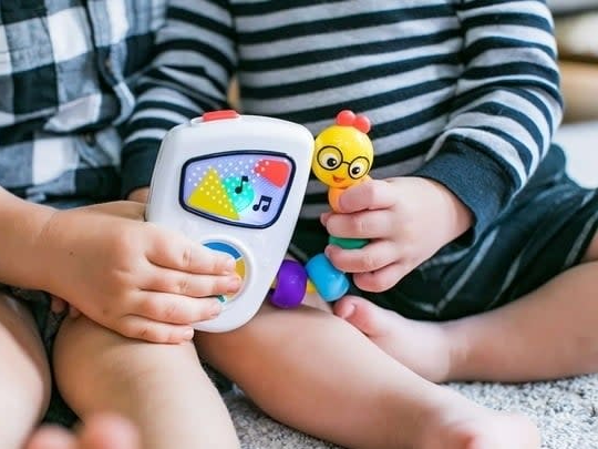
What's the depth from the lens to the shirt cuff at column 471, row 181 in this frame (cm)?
80.6
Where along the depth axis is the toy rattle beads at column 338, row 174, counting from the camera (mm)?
745
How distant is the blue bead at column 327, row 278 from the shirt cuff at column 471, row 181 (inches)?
4.1
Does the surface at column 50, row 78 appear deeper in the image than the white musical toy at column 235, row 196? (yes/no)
yes
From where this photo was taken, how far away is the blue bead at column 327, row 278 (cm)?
77.1
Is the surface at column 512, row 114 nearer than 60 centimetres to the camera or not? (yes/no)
no
